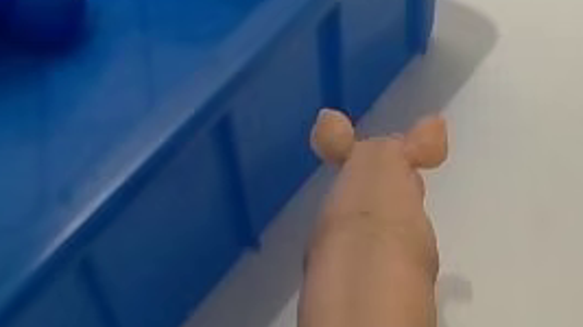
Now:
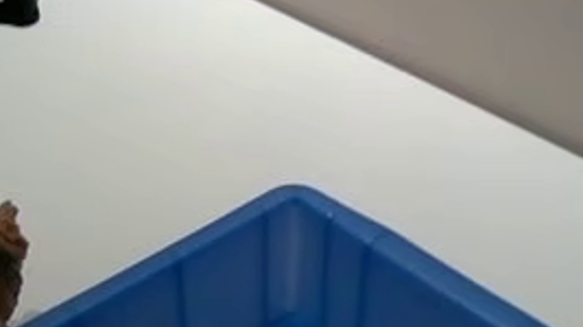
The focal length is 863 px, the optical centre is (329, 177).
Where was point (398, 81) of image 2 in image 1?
out of view
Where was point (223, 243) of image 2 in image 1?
out of view
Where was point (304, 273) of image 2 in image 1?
out of view
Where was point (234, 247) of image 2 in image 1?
out of view
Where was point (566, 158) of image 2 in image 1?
out of view
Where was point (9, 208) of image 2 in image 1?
out of view
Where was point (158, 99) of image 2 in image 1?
out of view
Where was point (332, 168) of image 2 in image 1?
out of view
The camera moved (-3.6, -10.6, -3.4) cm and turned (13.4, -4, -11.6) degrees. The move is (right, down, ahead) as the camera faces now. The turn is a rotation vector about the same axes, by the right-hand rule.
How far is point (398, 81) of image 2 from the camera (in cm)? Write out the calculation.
Match in image 1: out of view, so can't triangulate
Depth by eye ≈ 59.8 cm
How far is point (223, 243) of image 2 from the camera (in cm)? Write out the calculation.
Match in image 1: out of view, so can't triangulate
Depth by eye ≈ 35.3 cm
